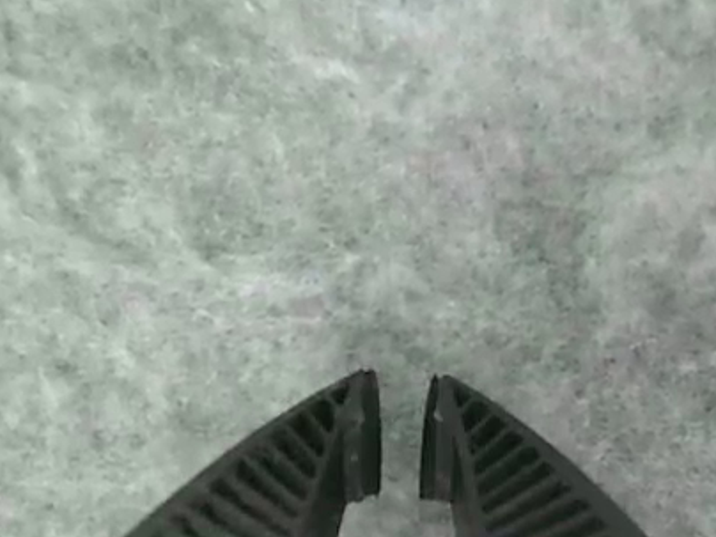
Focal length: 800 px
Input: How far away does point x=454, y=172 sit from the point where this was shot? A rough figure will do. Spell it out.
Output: One hundred twenty-eight millimetres.
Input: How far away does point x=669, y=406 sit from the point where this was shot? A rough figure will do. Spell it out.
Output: One hundred thirty-one millimetres.
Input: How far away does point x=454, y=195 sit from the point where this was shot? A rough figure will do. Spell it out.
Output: One hundred twenty-eight millimetres.
